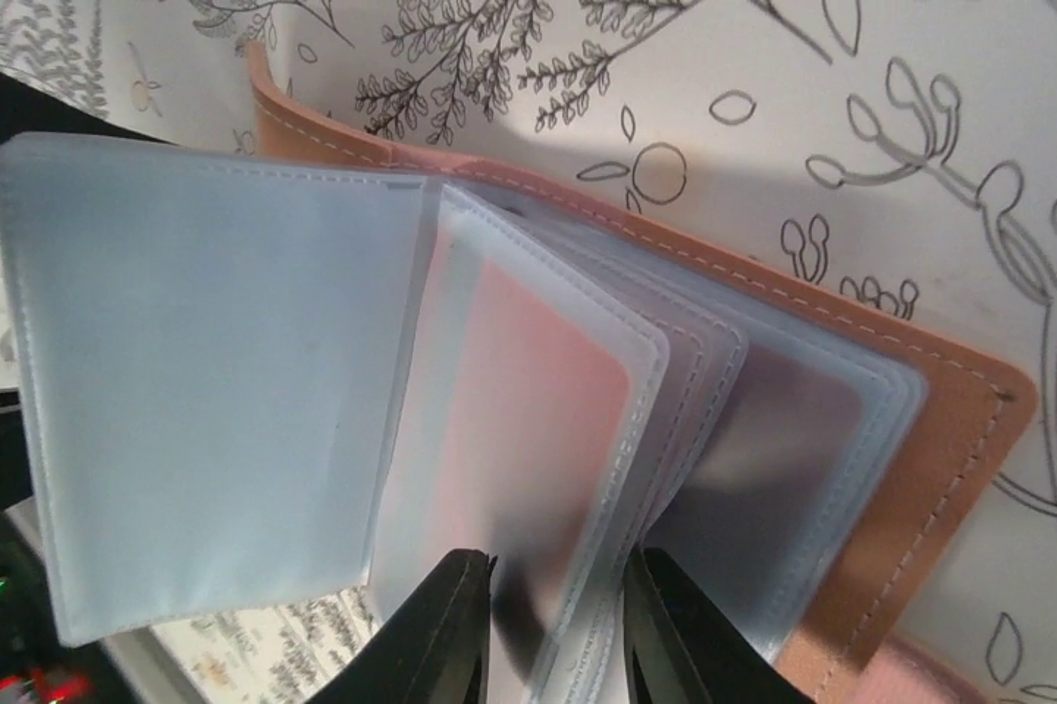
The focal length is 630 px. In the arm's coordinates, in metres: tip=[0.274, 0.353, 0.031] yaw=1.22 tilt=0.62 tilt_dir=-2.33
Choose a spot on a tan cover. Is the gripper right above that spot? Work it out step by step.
Tan cover: at (975, 418)
Spot straight below the gripper: (564, 581)
Offset right in the image ≈ 0.048 m
Offset up in the image ≈ 0.028 m
Image right, in the arm's axes = (cos(yaw), sin(yaw)) = (cos(1.22), sin(1.22)) = (0.344, 0.939)
Image up, in the arm's axes = (-sin(yaw), cos(yaw)) = (-0.939, 0.344)
Move = offset right × image right + offset up × image up = 0.048 × (0.344, 0.939) + 0.028 × (-0.939, 0.344) = (-0.010, 0.055) m
Goal = tip + move = (0.274, 0.353) + (-0.010, 0.055) = (0.264, 0.408) m
Length of the move = √((-0.010)² + 0.055²) = 0.056 m
Lined up (within 0.02 m)? 0.056 ≥ 0.02, so no
